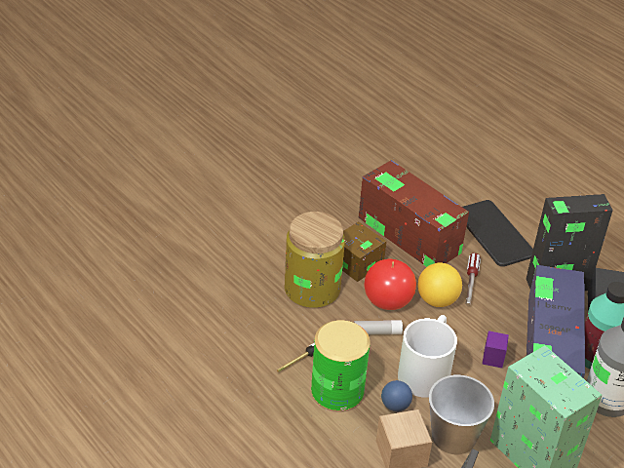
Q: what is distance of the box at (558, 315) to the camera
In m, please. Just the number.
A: 1.60
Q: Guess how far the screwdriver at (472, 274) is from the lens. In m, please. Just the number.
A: 1.73
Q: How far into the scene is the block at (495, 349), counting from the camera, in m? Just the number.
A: 1.58
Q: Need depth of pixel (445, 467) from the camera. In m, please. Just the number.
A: 1.47
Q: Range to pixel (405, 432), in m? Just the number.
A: 1.45
